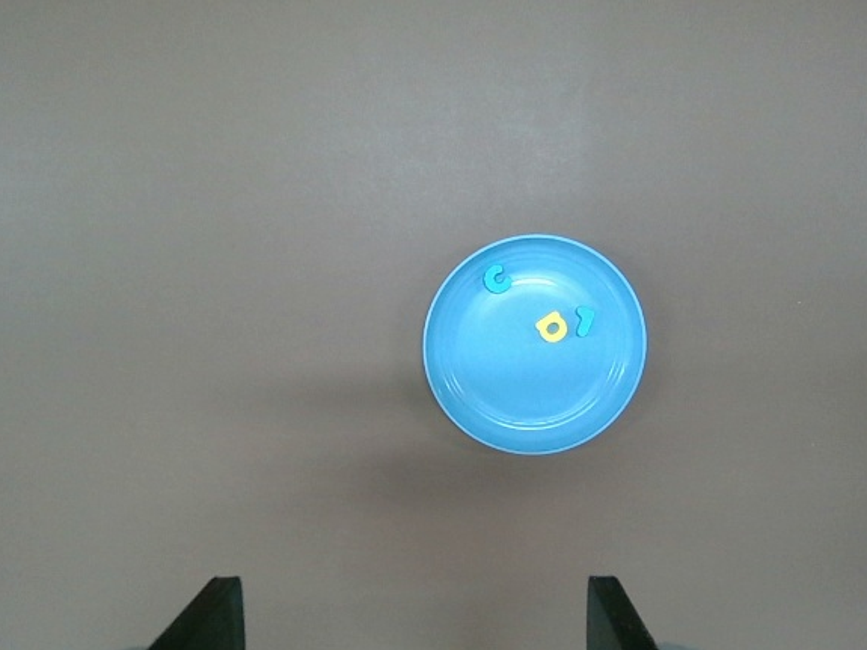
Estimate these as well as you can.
The blue plate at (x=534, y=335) is positioned to the gripper's right.
Measured along the approach axis, the fingertips are short of the blue plate by 15 inches.
